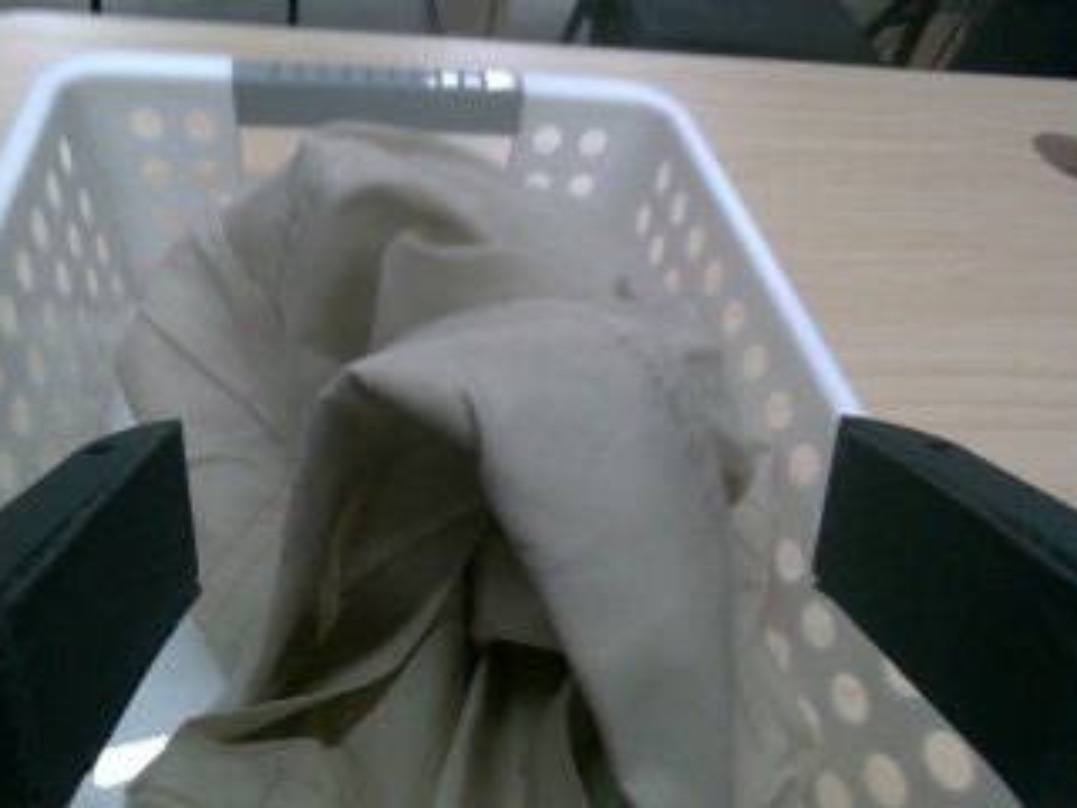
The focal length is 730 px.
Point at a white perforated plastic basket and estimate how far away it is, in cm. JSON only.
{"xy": [143, 126], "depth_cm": 20.0}
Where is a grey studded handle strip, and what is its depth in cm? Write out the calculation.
Location: (294, 92)
Edge pixels: (236, 92), (519, 104)
Size in pixels = sqrt((519 - 236)^2 + (104 - 92)^2) = 283 px
Actual size: about 7.8 cm
Depth = focal length * actual size / size in pixels = 730 * 7.8 / 283 = 20.1 cm
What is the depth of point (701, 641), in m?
0.081
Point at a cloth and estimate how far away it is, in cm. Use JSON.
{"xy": [432, 368], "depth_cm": 7.4}
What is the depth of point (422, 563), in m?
0.102
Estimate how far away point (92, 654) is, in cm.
7.0
